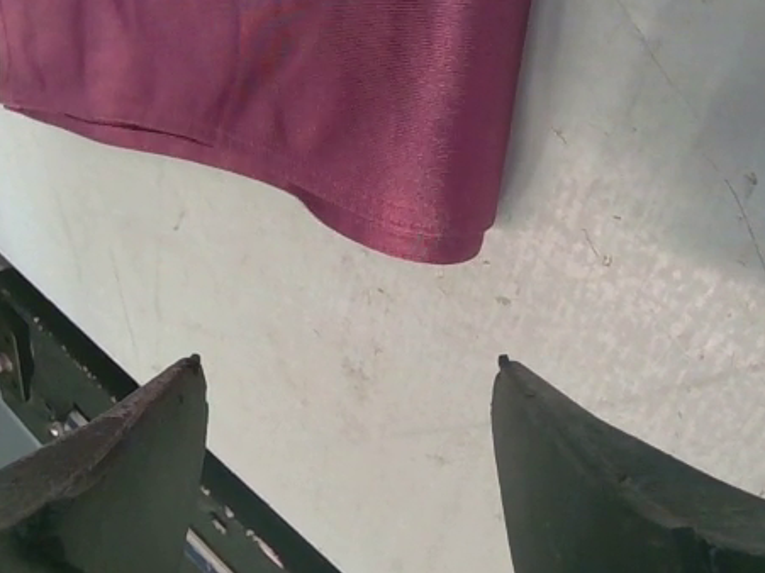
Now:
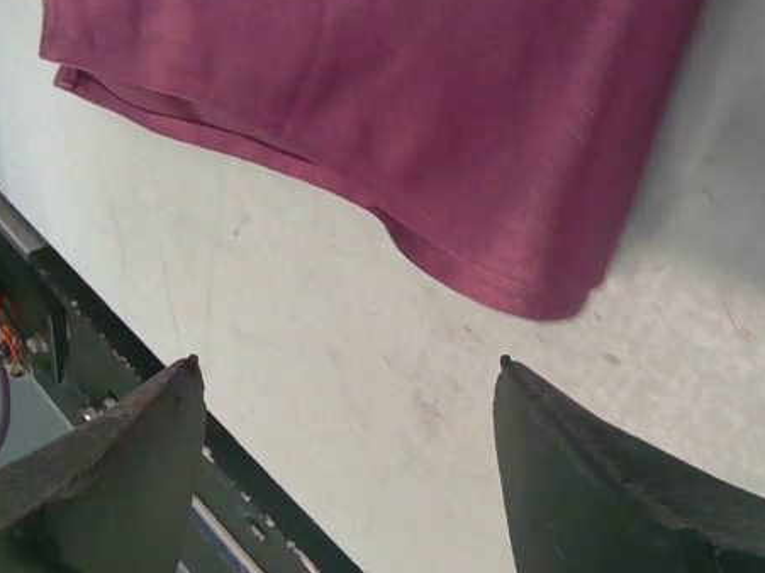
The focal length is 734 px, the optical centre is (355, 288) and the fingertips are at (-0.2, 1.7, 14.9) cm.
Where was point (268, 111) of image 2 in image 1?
[203, 121]
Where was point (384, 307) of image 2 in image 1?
[309, 281]
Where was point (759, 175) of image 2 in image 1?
[597, 114]
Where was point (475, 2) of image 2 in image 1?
out of view
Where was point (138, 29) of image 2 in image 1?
[83, 66]
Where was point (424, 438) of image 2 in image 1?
[355, 403]
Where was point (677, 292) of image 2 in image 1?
[547, 229]
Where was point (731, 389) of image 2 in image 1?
[602, 313]
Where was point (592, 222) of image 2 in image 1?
[475, 170]
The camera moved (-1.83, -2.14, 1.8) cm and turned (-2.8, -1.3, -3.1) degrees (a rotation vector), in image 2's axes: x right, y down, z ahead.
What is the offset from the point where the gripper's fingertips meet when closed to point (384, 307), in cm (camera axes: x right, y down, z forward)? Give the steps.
Same point in image 1: (309, 281)
Lens distortion: small
Without the rotation = (309, 281) rotated by (2.8, 1.3, 3.1) degrees = (327, 243)
Shift in y = 243 − 307 = -64 px
Pixels from centre = 243 − 288 = -45 px
Depth = (focal length × move down − pixels from centre × move ahead) / shift = (734 × (-2.14) − (-45) × 1.8) / (-64) = (-1570.76 − (-81)) / (-64) = -1489.76 / (-64) = 23.3 cm
Right of the camera = (x − centre x) × depth / focal length = (384 − 355) × 23.3 / 734 = 0.9 cm
Down from the camera = (y − centre y) × depth / focal length = (307 − 288) × 23.3 / 734 = 0.6 cm
From the fingertips = (right, down, depth) − fingertips = (0.9, 0.6, 23.3) − (-0.2, 1.7, 14.9) = (1.1, -1.1, 8.4) cm
Between the fingers? no
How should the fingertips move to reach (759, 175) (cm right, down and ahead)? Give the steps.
Same point in image 1: (597, 114)
Lens distortion: small
Without the rotation = (597, 114) rotated by (2.8, 1.3, 3.1) degrees = (629, 88)
Shift in x = 629 − 759 = -130 px
Pixels from centre = 629 − 355 = 274 px
Depth = (focal length × move right − pixels from centre × move ahead) / shift = (734 × (-1.83) − 274 × 1.8) / (-130) = (-1343.22 − 493.2) / (-130) = -1836.42 / (-130) = 14.1 cm
Right of the camera = (x − centre x) × depth / focal length = (759 − 355) × 14.1 / 734 = 7.8 cm
Down from the camera = (y − centre y) × depth / focal length = (175 − 288) × 14.1 / 734 = -2.2 cm
From the fingertips = (right, down, depth) − fingertips = (7.8, -2.2, 14.1) − (-0.2, 1.7, 14.9) = (8.0, -3.9, -0.8) cm
Between the fingers? no
